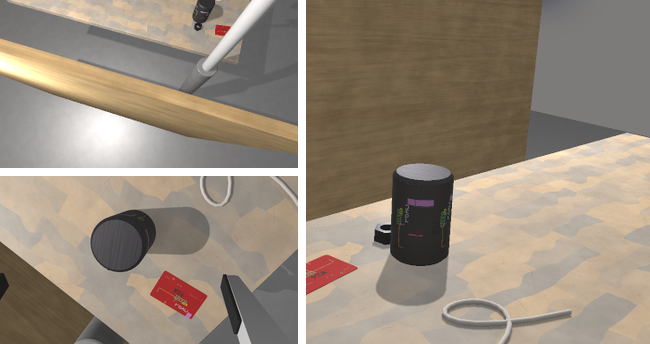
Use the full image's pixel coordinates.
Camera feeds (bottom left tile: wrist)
Is the gap between the fingertips and the card smaller than 65 centimeters? (Y/N) Y.
Can you tell me the distance from the gripper's fingers to the can? Give it in centimetres. 21.5 centimeters.
